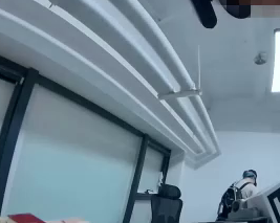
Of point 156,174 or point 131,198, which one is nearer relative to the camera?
point 131,198

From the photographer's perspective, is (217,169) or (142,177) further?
(217,169)

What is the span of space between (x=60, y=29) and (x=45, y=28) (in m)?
0.106

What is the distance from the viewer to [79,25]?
1021 millimetres

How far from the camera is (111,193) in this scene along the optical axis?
5.866 ft

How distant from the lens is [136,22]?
98.0cm

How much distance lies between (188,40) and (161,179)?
2364mm

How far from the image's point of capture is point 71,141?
4.617ft

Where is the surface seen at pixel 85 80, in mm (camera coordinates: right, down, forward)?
(-421, -267, 1242)

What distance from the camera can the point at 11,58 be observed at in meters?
0.946

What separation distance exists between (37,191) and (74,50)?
1.231 metres

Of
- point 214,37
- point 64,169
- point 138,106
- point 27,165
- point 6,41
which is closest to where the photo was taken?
point 6,41

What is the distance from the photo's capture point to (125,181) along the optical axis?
2037 millimetres

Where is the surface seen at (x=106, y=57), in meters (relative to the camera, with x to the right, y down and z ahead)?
(-0.256, -0.458, 1.311)

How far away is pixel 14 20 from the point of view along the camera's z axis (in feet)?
2.571

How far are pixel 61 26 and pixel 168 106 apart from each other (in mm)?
1494

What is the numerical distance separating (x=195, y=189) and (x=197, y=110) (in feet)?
7.663

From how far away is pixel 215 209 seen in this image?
3.026 m

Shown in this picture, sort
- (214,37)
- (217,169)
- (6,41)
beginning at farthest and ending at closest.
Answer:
(217,169), (214,37), (6,41)

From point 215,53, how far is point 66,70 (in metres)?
2.395

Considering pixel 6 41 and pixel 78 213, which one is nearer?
pixel 6 41

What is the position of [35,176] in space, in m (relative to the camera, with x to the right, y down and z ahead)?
(-0.856, 0.522, 1.030)

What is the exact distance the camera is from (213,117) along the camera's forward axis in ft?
13.144
